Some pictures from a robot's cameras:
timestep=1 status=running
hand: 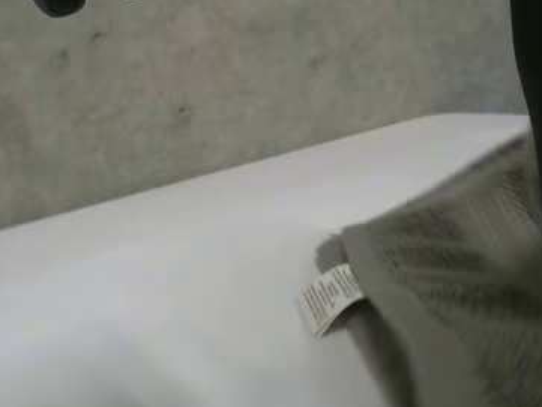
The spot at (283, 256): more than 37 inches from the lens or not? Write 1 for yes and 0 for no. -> 0
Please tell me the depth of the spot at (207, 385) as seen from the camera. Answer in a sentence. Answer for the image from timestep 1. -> The scene depth at the spot at (207, 385) is 10.1 inches.
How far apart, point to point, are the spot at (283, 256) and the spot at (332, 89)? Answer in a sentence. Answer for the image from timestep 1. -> The distance separating the spot at (283, 256) and the spot at (332, 89) is roughly 17.1 inches.
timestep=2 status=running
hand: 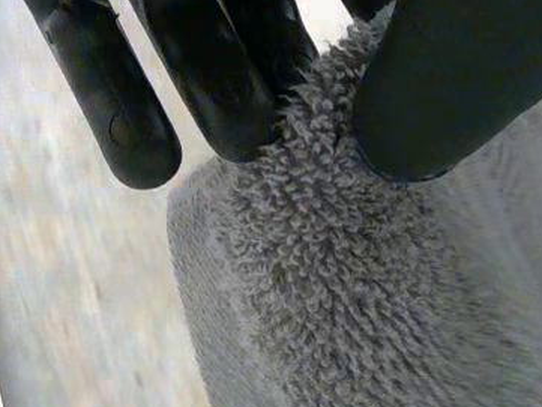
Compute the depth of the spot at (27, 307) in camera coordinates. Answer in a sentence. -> The spot at (27, 307) has a depth from the camera of 23.0 inches.
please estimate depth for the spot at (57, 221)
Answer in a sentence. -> The distance from the camera to the spot at (57, 221) is 23.6 inches.
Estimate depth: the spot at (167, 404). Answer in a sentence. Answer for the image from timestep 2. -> The spot at (167, 404) sits 21.5 inches from the camera.
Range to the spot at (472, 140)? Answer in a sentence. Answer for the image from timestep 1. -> In camera coordinates, the spot at (472, 140) has a depth of 26.8 inches.
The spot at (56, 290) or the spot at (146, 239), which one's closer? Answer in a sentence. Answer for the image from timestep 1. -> Of the spot at (146, 239) and the spot at (56, 290), the shallower in depth is the spot at (56, 290).
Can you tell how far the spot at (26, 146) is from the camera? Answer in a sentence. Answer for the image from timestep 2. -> Relative to the camera, the spot at (26, 146) sits at a depth of 24.6 inches.
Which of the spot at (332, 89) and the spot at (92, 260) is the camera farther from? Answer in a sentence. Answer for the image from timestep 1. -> When the spot at (332, 89) and the spot at (92, 260) are compared by camera distance, the farther is the spot at (332, 89).
